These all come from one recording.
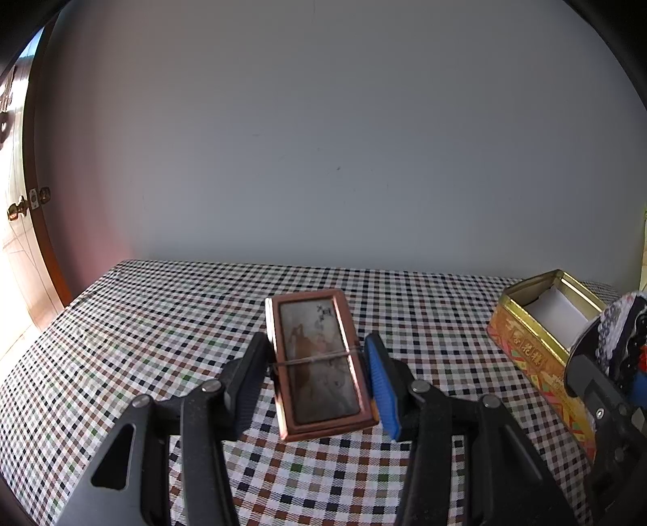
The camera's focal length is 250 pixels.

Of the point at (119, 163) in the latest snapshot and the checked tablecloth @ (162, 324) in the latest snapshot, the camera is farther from the point at (119, 163) in the latest snapshot.
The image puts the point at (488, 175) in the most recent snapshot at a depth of 266 millimeters.
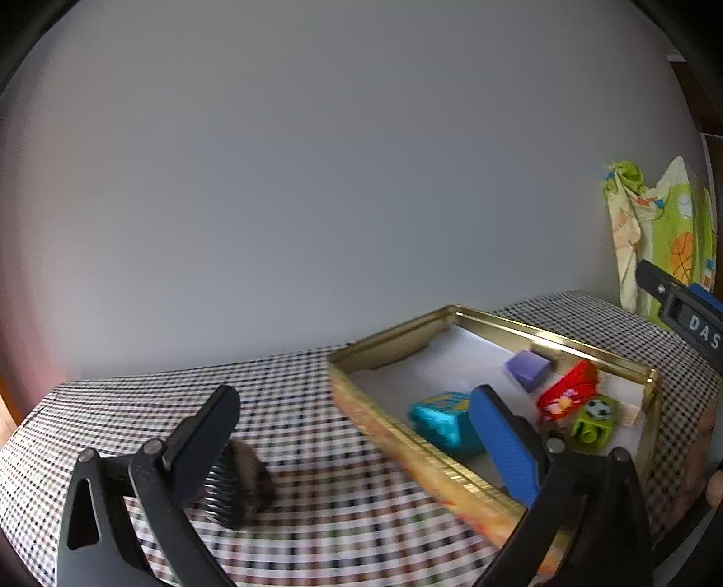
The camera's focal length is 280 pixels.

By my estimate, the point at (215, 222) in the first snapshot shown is 369 millimeters from the camera.
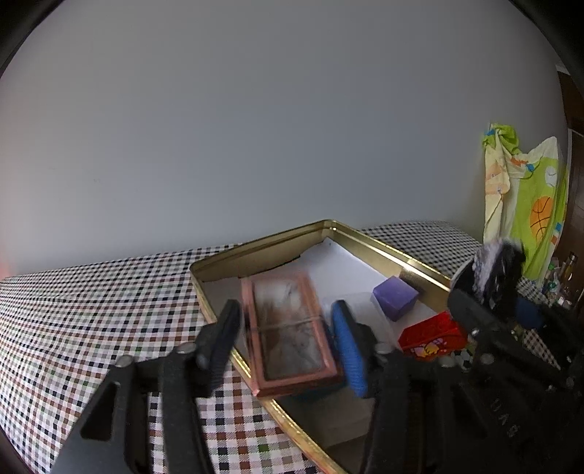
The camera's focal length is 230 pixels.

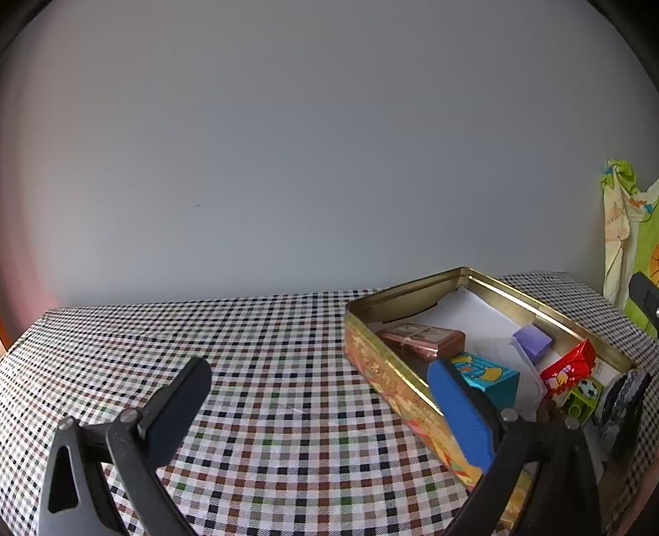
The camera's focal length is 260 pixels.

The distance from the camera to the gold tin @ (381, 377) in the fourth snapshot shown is 182 millimeters.
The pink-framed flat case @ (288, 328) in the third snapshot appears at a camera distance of 111 millimeters.
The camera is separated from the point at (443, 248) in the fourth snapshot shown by 377 millimeters.
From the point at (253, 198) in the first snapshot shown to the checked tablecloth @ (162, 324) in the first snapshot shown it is 214 millimeters.
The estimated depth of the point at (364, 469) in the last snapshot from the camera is 135 millimeters.
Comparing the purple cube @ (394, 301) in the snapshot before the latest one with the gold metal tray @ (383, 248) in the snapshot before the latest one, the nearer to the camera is the purple cube.
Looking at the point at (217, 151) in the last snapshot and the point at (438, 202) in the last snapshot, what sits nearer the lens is the point at (217, 151) in the last snapshot.
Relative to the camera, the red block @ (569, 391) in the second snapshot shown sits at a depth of 156 millimeters.
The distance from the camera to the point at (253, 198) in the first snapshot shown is 342 millimeters.
